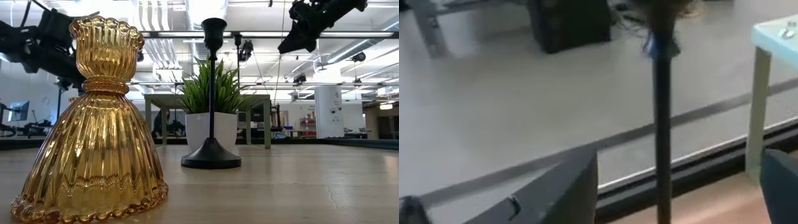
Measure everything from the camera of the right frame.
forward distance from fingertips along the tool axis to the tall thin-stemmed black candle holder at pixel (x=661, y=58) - 1.4 centimeters
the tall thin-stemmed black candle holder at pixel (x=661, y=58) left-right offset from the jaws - left: 0.6 centimeters
